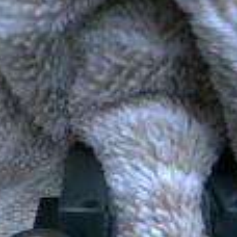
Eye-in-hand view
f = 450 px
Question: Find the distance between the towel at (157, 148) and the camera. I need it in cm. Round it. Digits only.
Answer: 8

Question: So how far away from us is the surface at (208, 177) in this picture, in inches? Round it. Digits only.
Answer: 3

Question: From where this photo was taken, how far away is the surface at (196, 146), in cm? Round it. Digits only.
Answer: 8

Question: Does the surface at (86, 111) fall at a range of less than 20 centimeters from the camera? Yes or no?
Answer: Yes.

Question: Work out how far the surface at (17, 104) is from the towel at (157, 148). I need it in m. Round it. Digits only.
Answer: 0.03

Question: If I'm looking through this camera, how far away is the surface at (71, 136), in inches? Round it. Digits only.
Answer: 4

